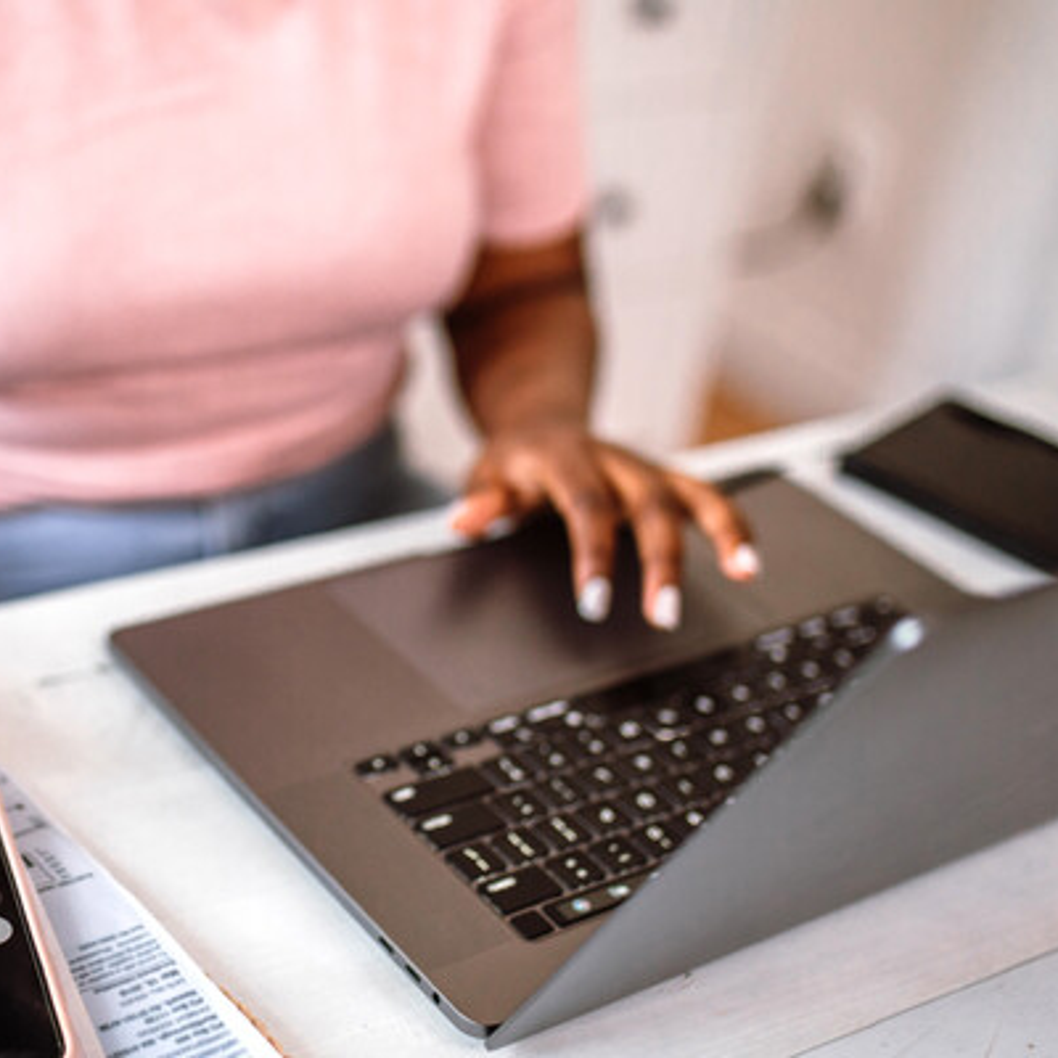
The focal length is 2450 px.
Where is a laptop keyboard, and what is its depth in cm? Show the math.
Location: (612, 768)
Edge pixels: (432, 847), (903, 614)
Span in pixels = √((903 − 432)² + (847 − 614)²) = 525 px
Physical span ≈ 17.9 cm
Distance from the camera = focal length × physical span / span in pixels = 2450 × 17.9 / 525 = 83.5 cm
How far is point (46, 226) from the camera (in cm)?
100.2
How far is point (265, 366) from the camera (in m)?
1.106
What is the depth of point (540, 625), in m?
0.923
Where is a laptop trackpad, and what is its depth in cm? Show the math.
Location: (530, 620)
Edge pixels: (355, 614), (763, 620)
Span in pixels = √((763 − 355)² + (620 − 614)²) = 408 px
Physical span ≈ 15.4 cm
Distance from the camera = focal length × physical span / span in pixels = 2450 × 15.4 / 408 = 92.5 cm
